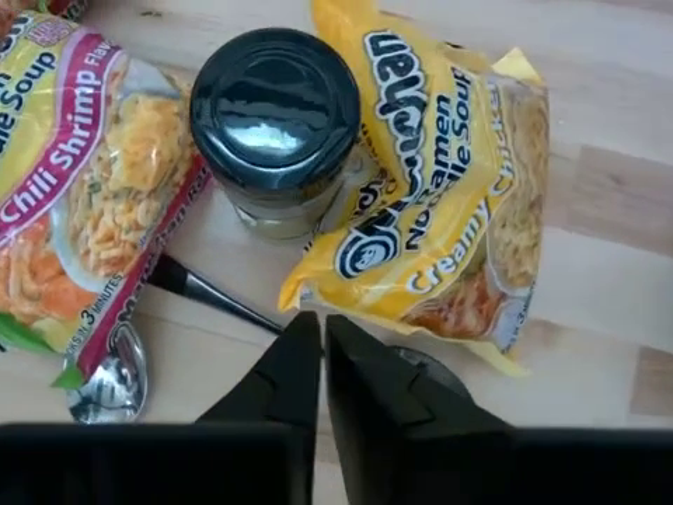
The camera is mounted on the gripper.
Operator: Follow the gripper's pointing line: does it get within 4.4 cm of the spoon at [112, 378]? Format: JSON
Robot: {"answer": false}
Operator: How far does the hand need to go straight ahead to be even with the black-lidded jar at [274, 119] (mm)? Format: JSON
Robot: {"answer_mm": 22}
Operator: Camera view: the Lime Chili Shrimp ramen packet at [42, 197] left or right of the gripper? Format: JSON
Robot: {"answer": "left"}
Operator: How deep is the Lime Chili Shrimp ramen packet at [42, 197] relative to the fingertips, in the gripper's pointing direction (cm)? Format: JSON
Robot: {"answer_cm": 7.5}
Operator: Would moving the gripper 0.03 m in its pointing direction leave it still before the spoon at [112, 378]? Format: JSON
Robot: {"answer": true}
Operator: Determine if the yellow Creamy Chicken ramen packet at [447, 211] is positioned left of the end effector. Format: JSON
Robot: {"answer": false}
